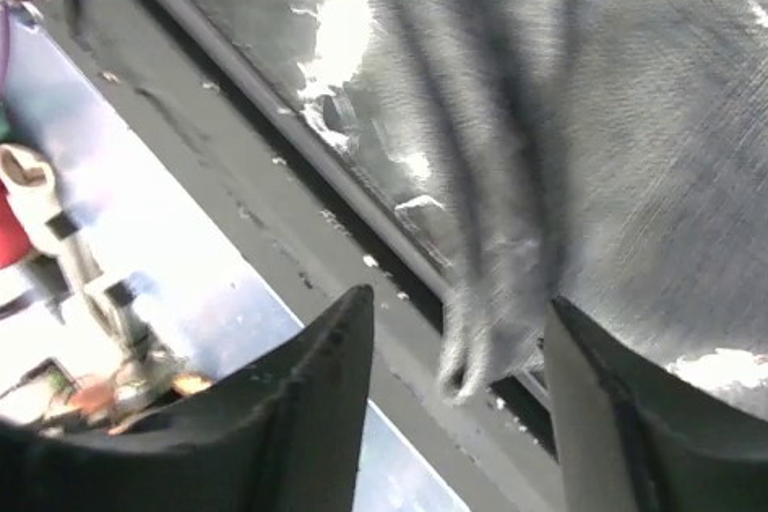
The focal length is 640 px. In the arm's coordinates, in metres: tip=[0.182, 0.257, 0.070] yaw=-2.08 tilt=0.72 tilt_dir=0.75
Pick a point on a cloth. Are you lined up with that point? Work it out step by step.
Cloth: pixel (671, 56)
Where the gripper would land, going straight down: (508, 252)
Error right in the picture: about 0.023 m
Error up in the picture: about 0.052 m
Picture right, in the arm's axes = (cos(yaw), sin(yaw)) = (cos(-2.08), sin(-2.08)) = (-0.487, -0.873)
Picture up, in the arm's axes = (-sin(yaw), cos(yaw)) = (0.873, -0.487)
Move = error right * picture right + error up * picture up = 0.023 * (-0.487, -0.873) + 0.052 * (0.873, -0.487) = (0.034, -0.045) m
Target = tip + move = (0.182, 0.257) + (0.034, -0.045) = (0.216, 0.212) m
Length of the move = sqrt(0.034^2 + (-0.045)^2) = 0.056 m
Lined up (within 0.02 m)? 0.056 >= 0.02, so no
